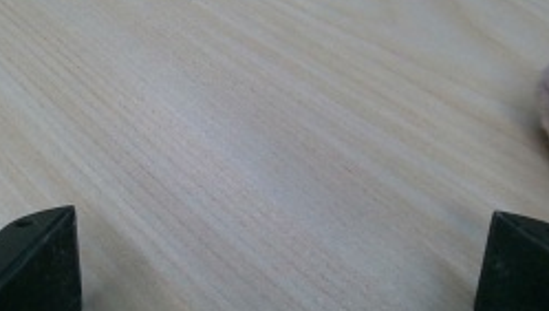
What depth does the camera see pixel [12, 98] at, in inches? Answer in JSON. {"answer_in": 4.9}
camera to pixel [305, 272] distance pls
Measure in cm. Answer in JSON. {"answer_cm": 10.3}
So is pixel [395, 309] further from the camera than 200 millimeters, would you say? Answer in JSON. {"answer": false}
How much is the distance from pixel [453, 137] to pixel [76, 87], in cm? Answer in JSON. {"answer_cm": 9.9}
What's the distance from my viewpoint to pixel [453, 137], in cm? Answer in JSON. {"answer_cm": 12.6}
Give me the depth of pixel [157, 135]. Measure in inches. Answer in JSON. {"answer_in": 4.7}
